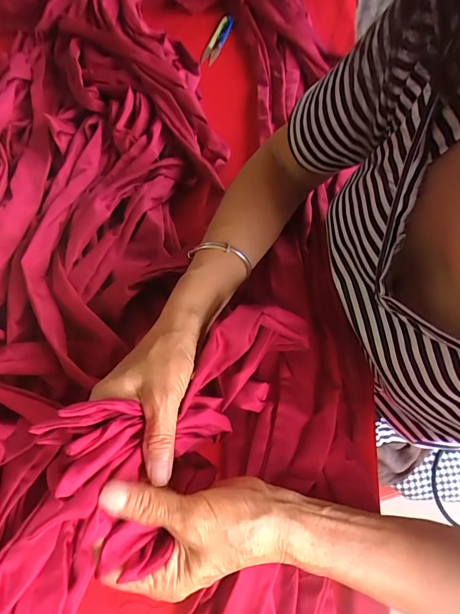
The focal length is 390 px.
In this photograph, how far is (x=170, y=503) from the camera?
0.802 feet

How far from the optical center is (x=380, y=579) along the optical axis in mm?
264

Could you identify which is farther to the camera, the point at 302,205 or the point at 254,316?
the point at 302,205

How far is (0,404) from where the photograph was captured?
0.329 m

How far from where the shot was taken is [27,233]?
1.342ft

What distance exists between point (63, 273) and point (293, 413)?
0.852 ft

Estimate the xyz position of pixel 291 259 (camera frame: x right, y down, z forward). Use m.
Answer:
(0.066, -0.051, 0.415)

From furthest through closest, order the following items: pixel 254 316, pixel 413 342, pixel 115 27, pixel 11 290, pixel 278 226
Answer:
pixel 115 27 → pixel 278 226 → pixel 11 290 → pixel 254 316 → pixel 413 342

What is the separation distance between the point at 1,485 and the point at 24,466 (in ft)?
0.070

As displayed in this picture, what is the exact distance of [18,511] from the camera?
32.6 cm

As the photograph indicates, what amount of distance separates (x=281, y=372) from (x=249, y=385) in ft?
0.151

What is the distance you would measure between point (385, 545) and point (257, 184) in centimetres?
32.3

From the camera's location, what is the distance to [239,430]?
0.357 meters

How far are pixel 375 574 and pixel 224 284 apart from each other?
0.243 meters

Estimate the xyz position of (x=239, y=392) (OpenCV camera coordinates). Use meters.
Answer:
(0.008, 0.076, 0.346)

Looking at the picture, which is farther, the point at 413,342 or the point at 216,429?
the point at 216,429

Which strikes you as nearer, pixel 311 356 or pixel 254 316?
pixel 254 316

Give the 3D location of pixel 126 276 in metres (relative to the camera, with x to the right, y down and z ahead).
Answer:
(-0.104, -0.031, 0.389)

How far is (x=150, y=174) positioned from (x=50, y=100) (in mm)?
210

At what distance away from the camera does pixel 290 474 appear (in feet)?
1.115

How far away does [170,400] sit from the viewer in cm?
28.0

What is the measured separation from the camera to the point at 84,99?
18.80 inches

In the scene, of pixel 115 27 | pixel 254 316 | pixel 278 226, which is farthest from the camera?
pixel 115 27
